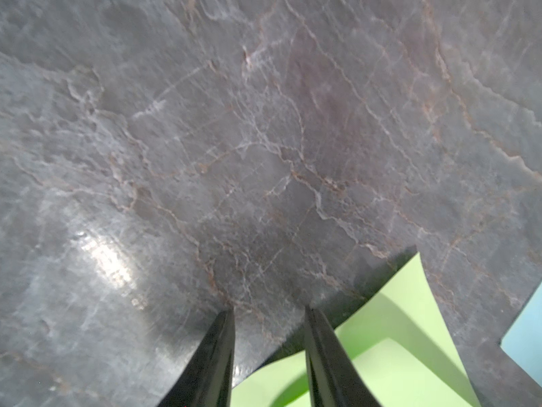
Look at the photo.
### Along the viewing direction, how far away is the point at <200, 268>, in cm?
Approx. 9.0cm.

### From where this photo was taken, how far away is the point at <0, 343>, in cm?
Approx. 7.7cm.

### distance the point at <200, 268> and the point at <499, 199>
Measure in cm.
Approx. 15.4cm.

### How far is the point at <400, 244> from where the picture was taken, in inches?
Approx. 4.4in.

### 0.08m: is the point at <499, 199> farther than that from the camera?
Yes.

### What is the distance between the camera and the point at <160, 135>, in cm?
Approx. 8.0cm.

